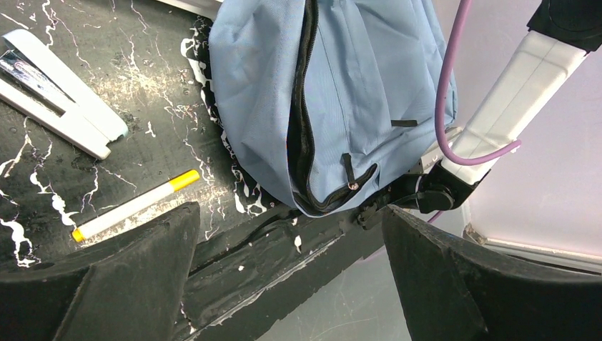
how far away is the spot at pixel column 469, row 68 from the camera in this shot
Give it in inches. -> 26.2
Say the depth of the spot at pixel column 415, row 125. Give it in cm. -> 44.7
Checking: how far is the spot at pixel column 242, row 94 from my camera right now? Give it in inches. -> 11.8
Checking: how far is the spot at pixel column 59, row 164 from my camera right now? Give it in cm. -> 25.7
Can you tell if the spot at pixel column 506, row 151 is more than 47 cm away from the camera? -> No
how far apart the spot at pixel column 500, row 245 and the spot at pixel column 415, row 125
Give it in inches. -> 19.1
